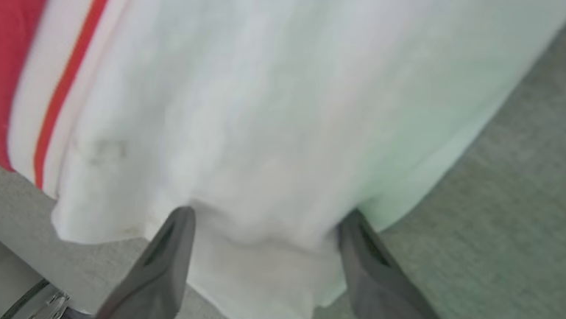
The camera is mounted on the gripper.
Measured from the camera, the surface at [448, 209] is 87 millimetres away.
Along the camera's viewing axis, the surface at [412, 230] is 91 millimetres out.
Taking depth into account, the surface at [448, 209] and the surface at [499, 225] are 12 millimetres apart.
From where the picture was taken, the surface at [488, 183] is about 83 millimetres away.
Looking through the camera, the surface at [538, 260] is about 84 millimetres away.
